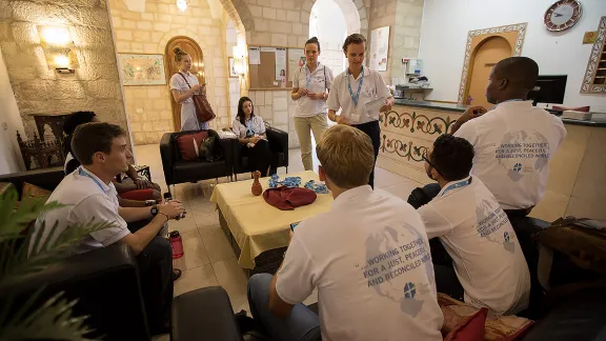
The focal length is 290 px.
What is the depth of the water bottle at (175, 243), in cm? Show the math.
Edge pixels: (173, 230), (179, 258)
True size ≈ 21.9 cm
Apparent size = √((179 - 173)² + (258 - 230)²) = 29 px
Distance from the camera = focal length · true size / apparent size = 290 · 21.9 / 29 = 219.0 cm
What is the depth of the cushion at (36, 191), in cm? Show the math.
Edge pixels: (22, 189), (51, 193)
True size ≈ 18.6 cm
Apparent size = √((51 - 22)² + (193 - 189)²) = 29 px
Distance from the camera = focal length · true size / apparent size = 290 · 18.6 / 29 = 186.0 cm
